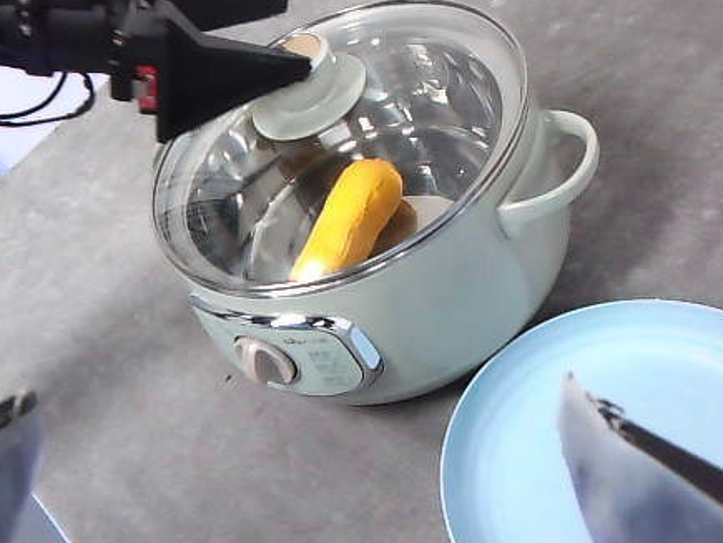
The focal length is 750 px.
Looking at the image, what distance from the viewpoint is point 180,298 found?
1.991ft

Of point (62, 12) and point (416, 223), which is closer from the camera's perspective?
point (62, 12)

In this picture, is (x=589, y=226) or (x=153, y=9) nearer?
(x=153, y=9)

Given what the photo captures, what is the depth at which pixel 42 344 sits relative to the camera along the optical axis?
0.633 m

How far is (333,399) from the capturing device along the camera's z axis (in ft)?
1.436

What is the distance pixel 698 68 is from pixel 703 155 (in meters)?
0.085

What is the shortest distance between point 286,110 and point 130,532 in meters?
0.293

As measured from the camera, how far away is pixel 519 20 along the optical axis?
0.661m

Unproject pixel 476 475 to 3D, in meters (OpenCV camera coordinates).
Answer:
(0.062, 0.112, 0.417)

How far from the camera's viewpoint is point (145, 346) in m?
0.587

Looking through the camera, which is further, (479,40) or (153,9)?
(479,40)

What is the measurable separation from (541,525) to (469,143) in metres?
0.230

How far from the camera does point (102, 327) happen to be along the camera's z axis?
2.032ft

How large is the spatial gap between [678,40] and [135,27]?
41.5cm

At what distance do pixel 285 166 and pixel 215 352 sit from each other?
6.05 inches

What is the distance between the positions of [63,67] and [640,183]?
0.363m

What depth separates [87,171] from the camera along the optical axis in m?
0.781

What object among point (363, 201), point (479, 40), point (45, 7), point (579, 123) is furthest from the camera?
point (363, 201)

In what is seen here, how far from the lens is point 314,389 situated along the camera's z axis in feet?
1.359

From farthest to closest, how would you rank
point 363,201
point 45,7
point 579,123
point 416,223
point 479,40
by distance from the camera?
point 416,223
point 363,201
point 479,40
point 579,123
point 45,7

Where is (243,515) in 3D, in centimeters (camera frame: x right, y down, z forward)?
(-7.3, 15.2, 46.2)

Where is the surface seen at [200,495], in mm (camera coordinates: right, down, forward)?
(-105, 146, 483)

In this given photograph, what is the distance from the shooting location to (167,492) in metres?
0.494
